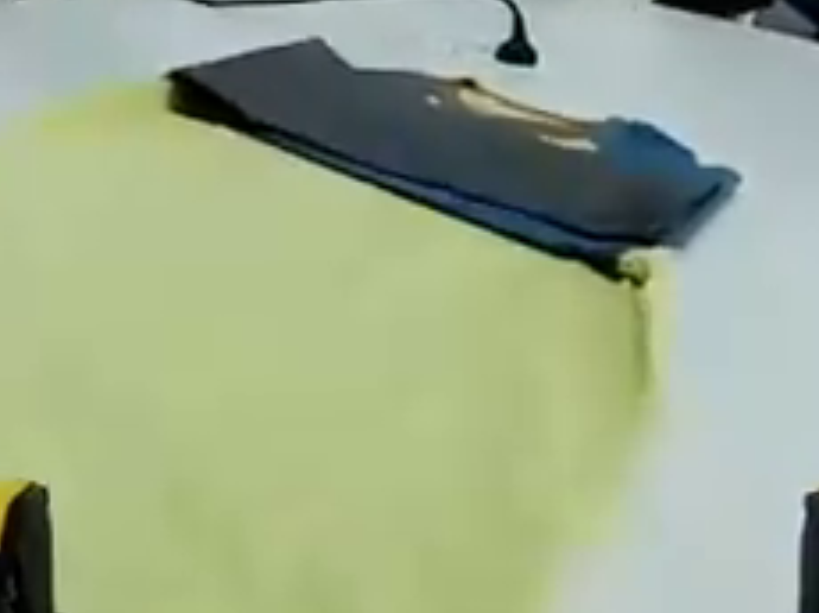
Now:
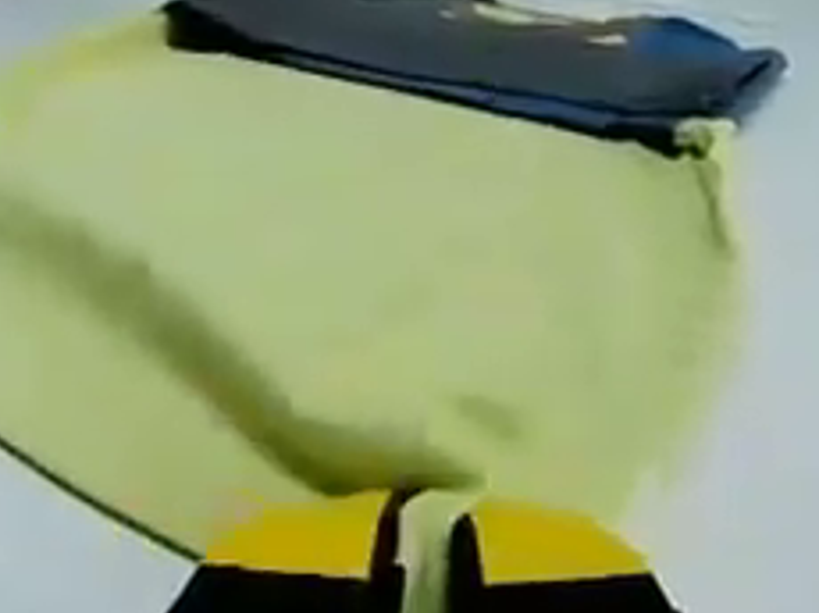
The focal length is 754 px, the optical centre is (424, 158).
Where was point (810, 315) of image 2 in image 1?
[706, 449]
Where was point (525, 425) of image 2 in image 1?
[449, 531]
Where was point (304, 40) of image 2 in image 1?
[293, 122]
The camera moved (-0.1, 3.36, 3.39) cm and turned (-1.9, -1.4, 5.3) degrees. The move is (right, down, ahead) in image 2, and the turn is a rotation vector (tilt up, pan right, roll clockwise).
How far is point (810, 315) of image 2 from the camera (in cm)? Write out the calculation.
In image 1: (706, 449)
Lens distortion: too large to triangulate
Estimated depth ≈ 17.6 cm
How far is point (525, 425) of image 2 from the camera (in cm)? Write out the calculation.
In image 1: (449, 531)
Lens distortion: too large to triangulate
Estimated depth ≈ 13.9 cm
